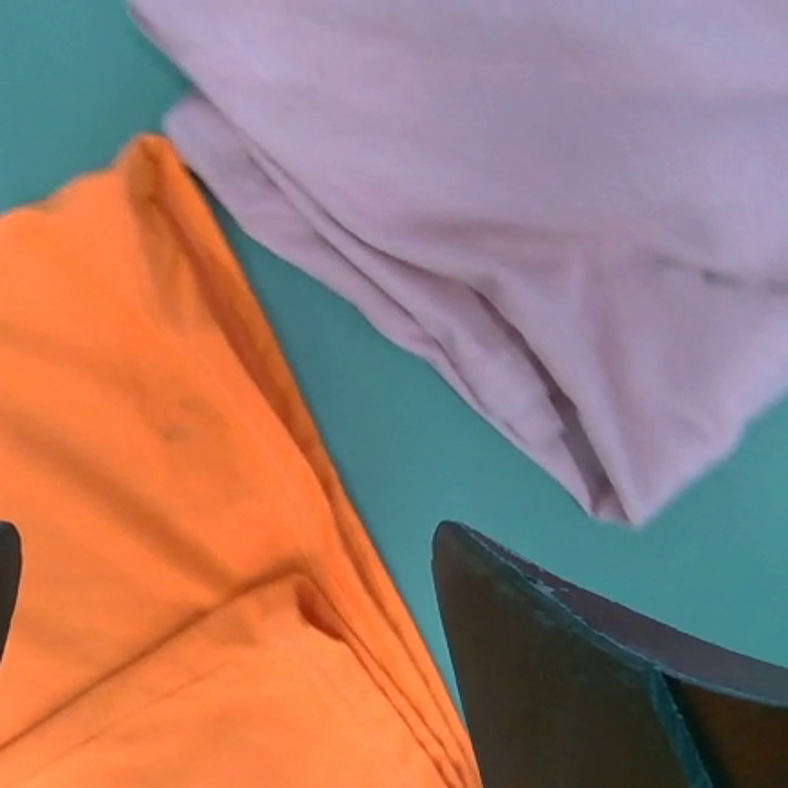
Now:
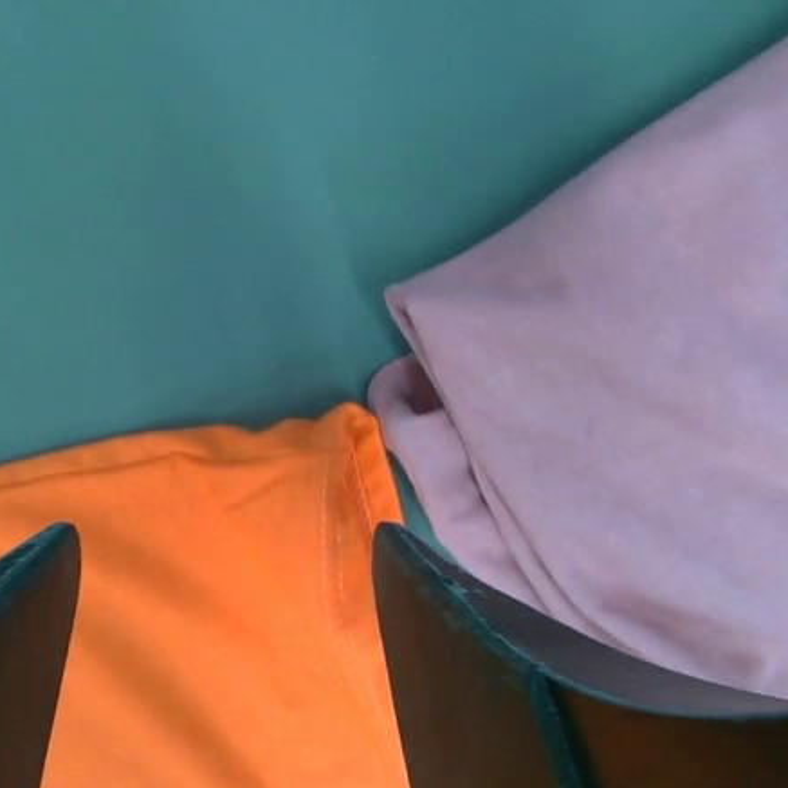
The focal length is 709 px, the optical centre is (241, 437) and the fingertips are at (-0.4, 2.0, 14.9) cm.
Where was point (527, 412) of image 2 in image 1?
[261, 66]
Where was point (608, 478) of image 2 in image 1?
[353, 110]
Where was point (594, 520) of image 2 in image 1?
[352, 152]
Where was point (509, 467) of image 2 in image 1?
[263, 126]
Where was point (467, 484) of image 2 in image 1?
[251, 168]
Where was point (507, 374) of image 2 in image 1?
[232, 33]
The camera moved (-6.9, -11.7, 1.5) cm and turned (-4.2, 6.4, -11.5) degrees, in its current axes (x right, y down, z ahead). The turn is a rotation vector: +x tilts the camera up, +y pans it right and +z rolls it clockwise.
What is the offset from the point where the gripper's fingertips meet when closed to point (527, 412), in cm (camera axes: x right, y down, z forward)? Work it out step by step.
In image 1: (261, 66)
Lens distortion: small
Without the rotation = (261, 66) rotated by (4.2, -6.4, 11.5) degrees = (263, 3)
Disparity in y = 3 - 412 = -409 px
Pixels from centre = 3 - 437 = -434 px
Depth = (focal length · move down - pixels from centre · move ahead) / disparity = (709 · (-11.7) - (-434) · 1.5) / (-409) = (-8295.3 - (-651)) / (-409) = -7644.3 / (-409) = 18.7 cm
Right of the camera = (x - centre x) · depth / focal length = (527 - 241) · 18.7 / 709 = 7.5 cm
Down from the camera = (y - centre y) · depth / focal length = (412 - 437) · 18.7 / 709 = -0.7 cm
Offset = (right, down, depth) - fingertips = (7.5, -0.7, 18.7) - (-0.4, 2.0, 14.9) = (7.9, -2.7, 3.8) cm
Is that point where the fingertips would close? no
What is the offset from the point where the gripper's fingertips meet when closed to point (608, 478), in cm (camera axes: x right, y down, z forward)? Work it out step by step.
In image 1: (353, 110)
Lens distortion: small
Without the rotation = (353, 110) rotated by (4.2, -6.4, 11.5) degrees = (345, 73)
Disparity in y = 73 - 478 = -405 px
Pixels from centre = 73 - 437 = -364 px
Depth = (focal length · move down - pixels from centre · move ahead) / disparity = (709 · (-11.7) - (-364) · 1.5) / (-405) = (-8295.3 - (-546)) / (-405) = -7749.3 / (-405) = 19.1 cm
Right of the camera = (x - centre x) · depth / focal length = (608 - 241) · 19.1 / 709 = 9.9 cm
Down from the camera = (y - centre y) · depth / focal length = (478 - 437) · 19.1 / 709 = 1.1 cm
Offset = (right, down, depth) - fingertips = (9.9, 1.1, 19.1) - (-0.4, 2.0, 14.9) = (10.3, -0.9, 4.2) cm
Is that point where the fingertips would close? no
